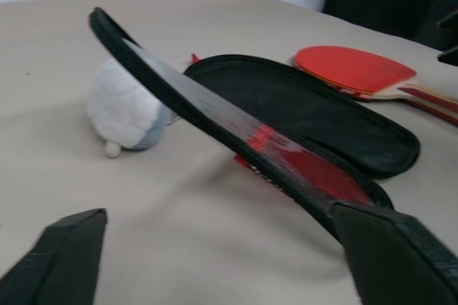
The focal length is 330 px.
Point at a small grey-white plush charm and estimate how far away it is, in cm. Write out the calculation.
Location: (128, 110)
Opposite edges: (91, 90), (152, 146)
Span in pixels = √((152 − 91)² + (146 − 90)²) = 83 px
Actual span ≈ 5.5 cm
Distance from the camera = focal length × actual span / span in pixels = 330 × 5.5 / 83 = 21.9 cm
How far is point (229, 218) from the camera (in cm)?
21.1
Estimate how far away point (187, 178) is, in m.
0.237
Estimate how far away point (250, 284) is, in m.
0.176
